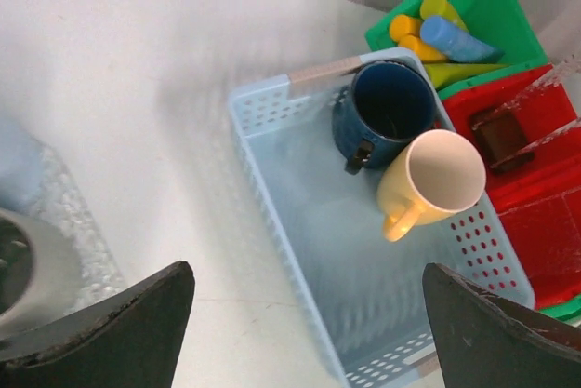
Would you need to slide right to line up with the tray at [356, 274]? yes
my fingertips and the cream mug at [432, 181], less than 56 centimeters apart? yes
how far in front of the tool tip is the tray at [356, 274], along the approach Something like 15.5 centimeters.
